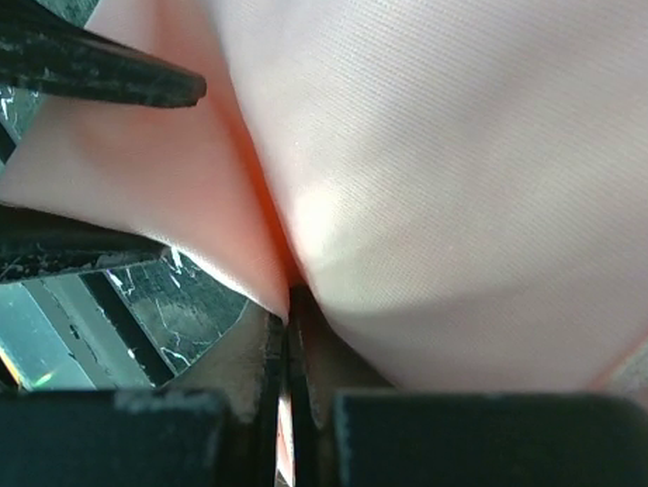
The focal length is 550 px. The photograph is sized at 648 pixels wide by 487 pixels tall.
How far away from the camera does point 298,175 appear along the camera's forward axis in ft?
0.347

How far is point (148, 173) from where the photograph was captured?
0.103 metres

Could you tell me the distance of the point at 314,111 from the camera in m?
0.098

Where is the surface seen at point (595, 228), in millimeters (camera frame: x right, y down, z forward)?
(39, -2, 82)

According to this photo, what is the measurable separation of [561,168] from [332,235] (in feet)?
0.137

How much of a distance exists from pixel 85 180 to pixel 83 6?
7.9cm

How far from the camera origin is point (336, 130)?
3.83 inches

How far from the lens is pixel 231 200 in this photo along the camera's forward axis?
110 mm

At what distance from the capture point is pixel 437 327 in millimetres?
100

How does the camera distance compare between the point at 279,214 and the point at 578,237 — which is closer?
the point at 578,237

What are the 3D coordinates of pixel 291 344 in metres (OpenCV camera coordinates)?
(-0.006, 0.018, 0.099)

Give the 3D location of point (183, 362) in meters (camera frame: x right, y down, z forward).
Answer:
(-0.065, 0.054, 0.252)

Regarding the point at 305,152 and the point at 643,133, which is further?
the point at 305,152

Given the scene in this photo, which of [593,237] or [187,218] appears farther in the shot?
[187,218]

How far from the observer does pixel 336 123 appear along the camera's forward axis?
0.097m

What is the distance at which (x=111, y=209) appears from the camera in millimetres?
100

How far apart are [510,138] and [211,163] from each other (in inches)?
2.23

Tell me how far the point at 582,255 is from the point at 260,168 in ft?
0.205

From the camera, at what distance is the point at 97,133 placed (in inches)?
3.93

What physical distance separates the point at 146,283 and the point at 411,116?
0.171 metres

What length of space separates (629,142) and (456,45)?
0.027 meters
